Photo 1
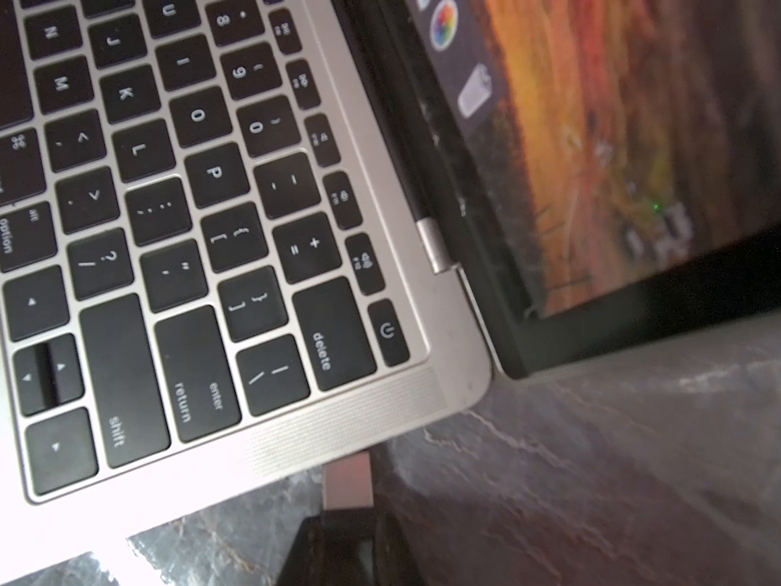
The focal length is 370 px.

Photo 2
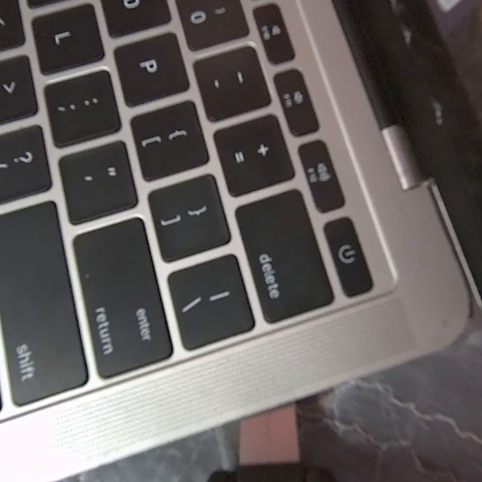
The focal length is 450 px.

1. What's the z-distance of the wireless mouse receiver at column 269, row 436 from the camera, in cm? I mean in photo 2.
9.3 cm
